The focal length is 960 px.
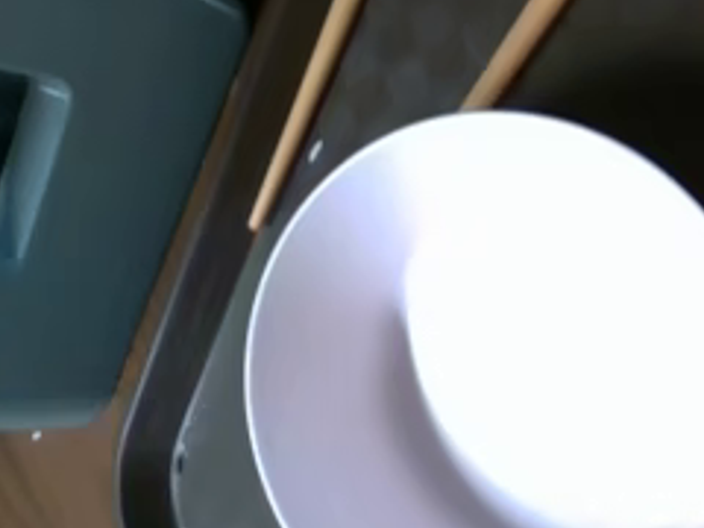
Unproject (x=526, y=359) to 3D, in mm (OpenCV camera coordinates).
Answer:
(42, 24, 245)

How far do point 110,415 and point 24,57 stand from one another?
0.14 metres

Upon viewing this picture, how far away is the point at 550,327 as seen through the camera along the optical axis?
9.46 inches

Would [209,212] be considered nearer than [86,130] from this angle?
No

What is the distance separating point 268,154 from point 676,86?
0.381 feet

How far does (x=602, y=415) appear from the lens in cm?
23.4

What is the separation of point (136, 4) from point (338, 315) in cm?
10.9

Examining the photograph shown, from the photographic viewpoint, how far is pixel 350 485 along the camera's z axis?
0.24 m

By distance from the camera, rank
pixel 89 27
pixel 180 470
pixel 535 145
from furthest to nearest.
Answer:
1. pixel 180 470
2. pixel 89 27
3. pixel 535 145

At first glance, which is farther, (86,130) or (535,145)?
(86,130)

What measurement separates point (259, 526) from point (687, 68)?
0.574 ft

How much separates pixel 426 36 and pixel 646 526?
0.443ft

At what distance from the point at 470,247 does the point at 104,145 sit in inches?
4.63

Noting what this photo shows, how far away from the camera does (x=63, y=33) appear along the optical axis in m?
0.26

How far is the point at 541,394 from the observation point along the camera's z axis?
0.24 meters

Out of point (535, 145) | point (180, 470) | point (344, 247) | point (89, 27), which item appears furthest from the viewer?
point (180, 470)

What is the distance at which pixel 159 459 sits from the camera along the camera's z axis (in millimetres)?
317

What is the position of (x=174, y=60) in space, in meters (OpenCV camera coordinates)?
(-0.055, -0.062, 0.290)

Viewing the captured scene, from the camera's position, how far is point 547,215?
22.5 cm

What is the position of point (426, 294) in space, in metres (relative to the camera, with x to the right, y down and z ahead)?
(0.018, 0.008, 0.252)

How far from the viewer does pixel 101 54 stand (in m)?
0.27

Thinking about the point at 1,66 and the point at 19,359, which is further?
the point at 19,359

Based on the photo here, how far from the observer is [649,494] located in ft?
0.74
